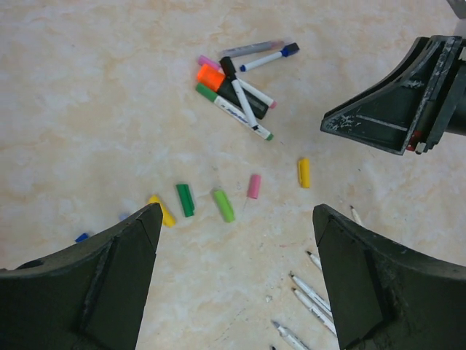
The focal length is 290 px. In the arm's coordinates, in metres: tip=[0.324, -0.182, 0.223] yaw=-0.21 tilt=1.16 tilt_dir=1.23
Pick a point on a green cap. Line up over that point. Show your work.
Green cap: at (201, 87)
Spot straight below the gripper: (191, 236)
Error right in the image: about 0.003 m
Error up in the image: about 0.190 m
Image right, in the arm's axes = (cos(yaw), sin(yaw)) = (cos(-0.21), sin(-0.21)) = (0.978, -0.208)
Image up, in the arm's axes = (-sin(yaw), cos(yaw)) = (0.208, 0.978)
Move = error right * image right + error up * image up = 0.003 * (0.978, -0.208) + 0.190 * (0.208, 0.978) = (0.042, 0.185) m
Target = tip + move = (0.324, -0.182) + (0.042, 0.185) = (0.366, 0.003) m
Distance to move = sqrt(0.042^2 + 0.185^2) = 0.190 m
Lined up to begin with (within 0.02 m)? 0.190 >= 0.02, so no
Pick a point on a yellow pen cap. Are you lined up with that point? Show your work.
Yellow pen cap: at (303, 163)
Spot straight below the gripper: (191, 236)
Error right in the image: about 0.150 m
Error up in the image: about 0.102 m
Image right, in the arm's axes = (cos(yaw), sin(yaw)) = (cos(-0.21), sin(-0.21)) = (0.978, -0.208)
Image up, in the arm's axes = (-sin(yaw), cos(yaw)) = (0.208, 0.978)
Move = error right * image right + error up * image up = 0.150 * (0.978, -0.208) + 0.102 * (0.208, 0.978) = (0.168, 0.069) m
Target = tip + move = (0.324, -0.182) + (0.168, 0.069) = (0.492, -0.113) m
Distance to move = sqrt(0.168^2 + 0.069^2) = 0.182 m
Lined up (within 0.02 m)? 0.182 >= 0.02, so no
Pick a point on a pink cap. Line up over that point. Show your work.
Pink cap: at (255, 182)
Spot straight below the gripper: (191, 236)
Error right in the image: about 0.078 m
Error up in the image: about 0.069 m
Image right, in the arm's axes = (cos(yaw), sin(yaw)) = (cos(-0.21), sin(-0.21)) = (0.978, -0.208)
Image up, in the arm's axes = (-sin(yaw), cos(yaw)) = (0.208, 0.978)
Move = error right * image right + error up * image up = 0.078 * (0.978, -0.208) + 0.069 * (0.208, 0.978) = (0.091, 0.051) m
Target = tip + move = (0.324, -0.182) + (0.091, 0.051) = (0.415, -0.131) m
Distance to move = sqrt(0.091^2 + 0.051^2) = 0.104 m
Lined up to begin with (within 0.02 m)? 0.104 >= 0.02, so no
